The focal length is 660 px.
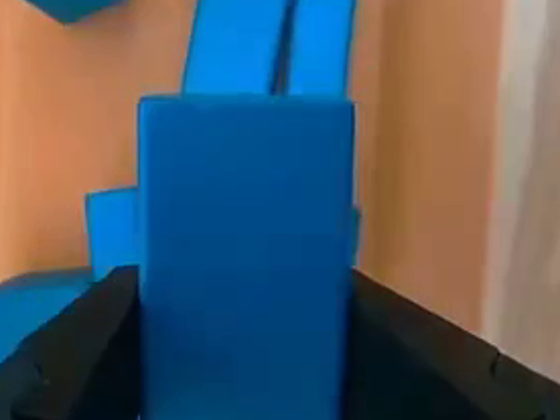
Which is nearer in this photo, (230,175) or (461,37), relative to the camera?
(230,175)

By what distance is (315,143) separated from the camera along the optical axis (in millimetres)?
89

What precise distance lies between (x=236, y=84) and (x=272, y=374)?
91mm

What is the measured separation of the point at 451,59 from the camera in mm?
191

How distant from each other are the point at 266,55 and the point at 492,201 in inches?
3.10

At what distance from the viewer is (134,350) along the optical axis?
87mm

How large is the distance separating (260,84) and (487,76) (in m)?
0.07

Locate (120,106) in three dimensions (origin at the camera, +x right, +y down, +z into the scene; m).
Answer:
(-0.047, -0.030, 0.187)

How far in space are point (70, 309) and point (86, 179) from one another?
0.366 ft

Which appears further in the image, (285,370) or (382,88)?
(382,88)

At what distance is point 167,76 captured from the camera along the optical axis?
7.36 inches

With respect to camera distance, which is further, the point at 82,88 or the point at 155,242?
the point at 82,88

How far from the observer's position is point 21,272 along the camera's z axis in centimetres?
19.0

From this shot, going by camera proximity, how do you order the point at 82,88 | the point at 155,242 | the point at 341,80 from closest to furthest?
1. the point at 155,242
2. the point at 341,80
3. the point at 82,88

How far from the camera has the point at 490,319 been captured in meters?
0.20

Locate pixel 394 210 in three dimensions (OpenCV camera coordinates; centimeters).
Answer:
(3.1, 0.0, 19.4)

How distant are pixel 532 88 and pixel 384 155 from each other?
1.76 inches

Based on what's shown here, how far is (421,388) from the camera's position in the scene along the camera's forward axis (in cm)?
7.6

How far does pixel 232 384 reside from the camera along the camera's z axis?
91 mm

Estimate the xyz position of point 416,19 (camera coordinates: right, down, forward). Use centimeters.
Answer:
(3.8, -5.4, 19.0)

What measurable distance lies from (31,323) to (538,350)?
14.1cm

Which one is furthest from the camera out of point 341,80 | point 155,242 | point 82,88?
point 82,88

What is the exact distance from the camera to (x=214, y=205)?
0.288 feet
